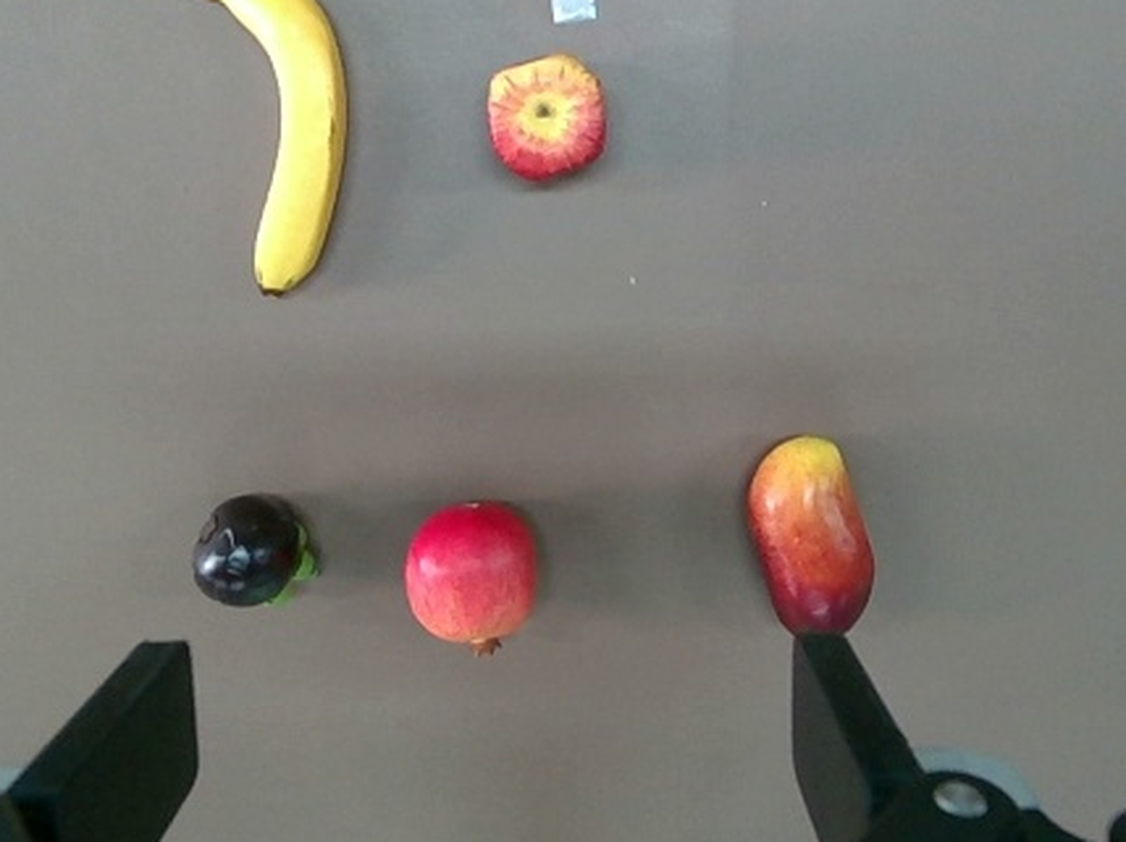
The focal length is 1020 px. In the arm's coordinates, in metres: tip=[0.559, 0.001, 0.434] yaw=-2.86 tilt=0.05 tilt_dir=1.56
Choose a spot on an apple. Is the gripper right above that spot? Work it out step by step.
Apple: pixel (547, 119)
Going straight down, the gripper lands at: (559, 276)
Gap right in the image ≈ -0.004 m
Gap up in the image ≈ 0.092 m
Image right, in the arm's axes = (cos(yaw), sin(yaw)) = (cos(-2.86), sin(-2.86)) = (-0.961, -0.278)
Image up, in the arm's axes = (-sin(yaw), cos(yaw)) = (0.278, -0.961)
Move = gap right · image right + gap up · image up = -0.004 · (-0.961, -0.278) + 0.092 · (0.278, -0.961) = (0.029, -0.087) m
Target = tip + move = (0.559, 0.001) + (0.029, -0.087) = (0.588, -0.086) m
Length of the move = √(0.029² + (-0.087)²) = 0.092 m
Lined up (within 0.02 m)? 0.092 ≥ 0.02, so no
